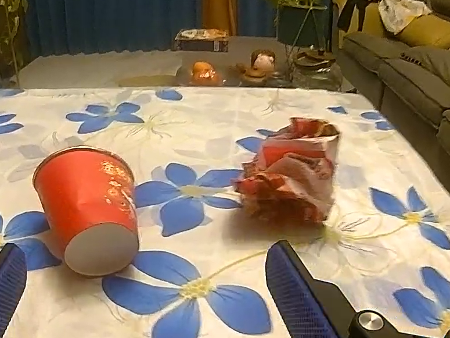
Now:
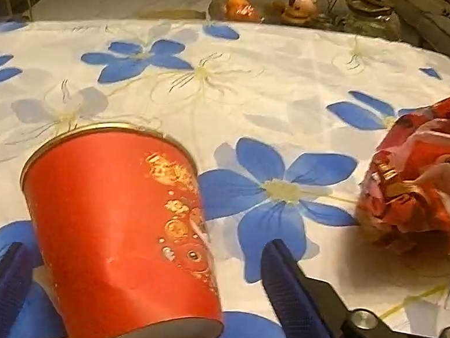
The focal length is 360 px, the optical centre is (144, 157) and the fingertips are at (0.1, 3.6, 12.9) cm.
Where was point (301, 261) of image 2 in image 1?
[197, 227]
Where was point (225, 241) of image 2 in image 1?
[152, 216]
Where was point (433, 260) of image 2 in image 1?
[296, 225]
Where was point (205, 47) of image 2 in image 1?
[155, 106]
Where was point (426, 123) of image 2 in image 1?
[277, 135]
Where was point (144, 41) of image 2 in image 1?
[111, 104]
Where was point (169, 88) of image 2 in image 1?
[126, 135]
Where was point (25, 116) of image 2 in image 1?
[28, 154]
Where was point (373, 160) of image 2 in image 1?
[246, 165]
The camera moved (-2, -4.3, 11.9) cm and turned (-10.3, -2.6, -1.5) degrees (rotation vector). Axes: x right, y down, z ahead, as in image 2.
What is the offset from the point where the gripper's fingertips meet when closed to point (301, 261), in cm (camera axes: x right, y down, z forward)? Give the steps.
Same point in image 1: (197, 227)
Lens distortion: too large to triangulate
Depth by eye ≈ 14.9 cm
Right of the camera ≈ 7.2 cm
Down from the camera ≈ 4.8 cm
Offset = (right, down, depth) - fingertips = (7.2, 4.8, 14.9) - (0.1, 3.6, 12.9) = (7.1, 1.2, 2.0) cm
Between the fingers? no
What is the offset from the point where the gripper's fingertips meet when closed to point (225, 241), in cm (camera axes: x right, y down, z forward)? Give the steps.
Same point in image 1: (152, 216)
Lens distortion: small
Corrected for the turn = (152, 216) rotated by (10.3, 2.6, 1.5) degrees = (168, 151)
Disparity in y = 151 - 241 = -90 px
Pixels from centre = 151 - 157 = -6 px
Depth = (focal length × move down - pixels from centre × move ahead) / disparity = (360 × (-4.3) - (-6) × 11.9) / (-90) = (-1548 - (-71.4)) / (-90) = -1476.6 / (-90) = 16.4 cm
Right of the camera ≈ 3.8 cm
Down from the camera ≈ 4.0 cm
Offset = (right, down, depth) - fingertips = (3.8, 4.0, 16.4) - (0.1, 3.6, 12.9) = (3.7, 0.4, 3.5) cm
Between the fingers? no
